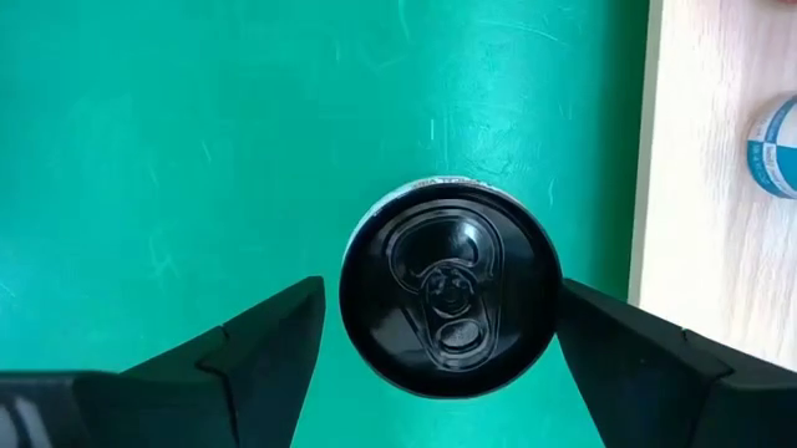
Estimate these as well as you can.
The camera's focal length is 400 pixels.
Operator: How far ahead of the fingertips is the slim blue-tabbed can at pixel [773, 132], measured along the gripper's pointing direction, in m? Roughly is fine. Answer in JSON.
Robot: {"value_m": 0.09}
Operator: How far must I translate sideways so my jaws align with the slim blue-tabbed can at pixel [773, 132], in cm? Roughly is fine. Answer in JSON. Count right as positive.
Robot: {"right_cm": 16}
